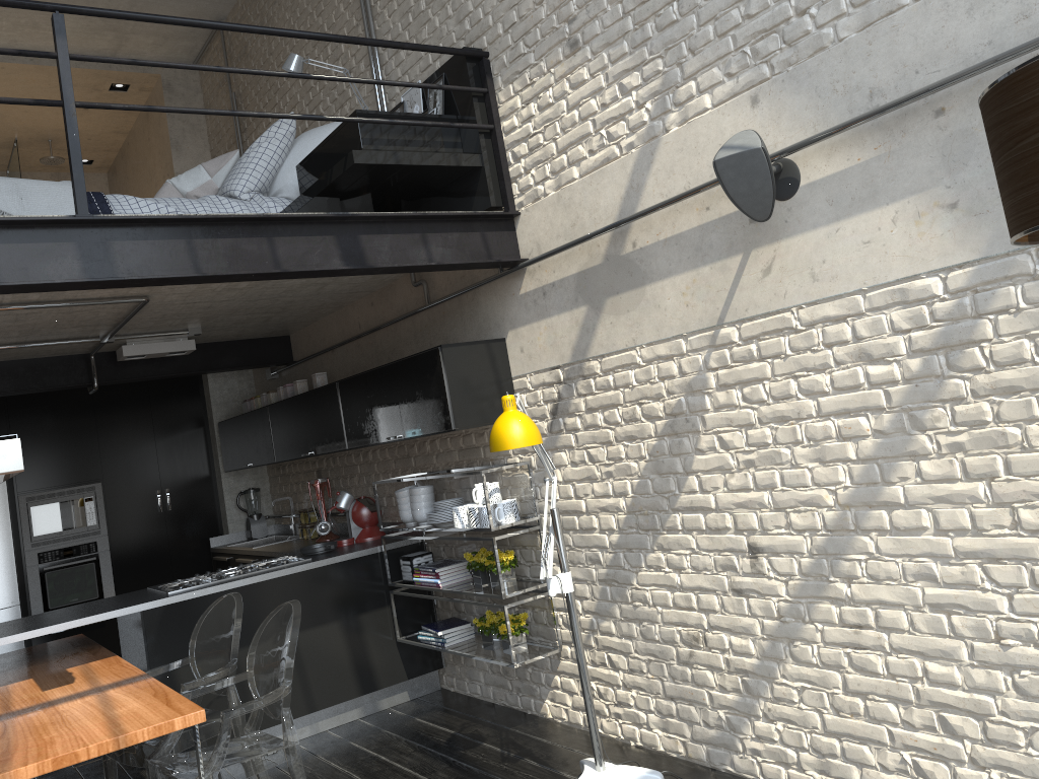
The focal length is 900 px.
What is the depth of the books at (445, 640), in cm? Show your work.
Edge pixels: (417, 637), (474, 637)
Real size: about 31.8 cm
Apparent size = 474 - 417 = 57 px
Depth = focal length * real size / apparent size = 900 * 31.8 / 57 = 502.1 cm
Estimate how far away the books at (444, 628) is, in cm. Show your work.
Edge pixels: (420, 628), (474, 626)
Real size: about 29.5 cm
Apparent size = sqrt((474 - 420)^2 + (628 - 626)^2) = 54 px
Depth = focal length * real size / apparent size = 900 * 29.5 / 54 = 491.7 cm
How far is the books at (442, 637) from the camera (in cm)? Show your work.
Edge pixels: (417, 639), (474, 635)
Real size: about 31.5 cm
Apparent size = sqrt((474 - 417)^2 + (639 - 635)^2) = 57 px
Depth = focal length * real size / apparent size = 900 * 31.5 / 57 = 497.4 cm
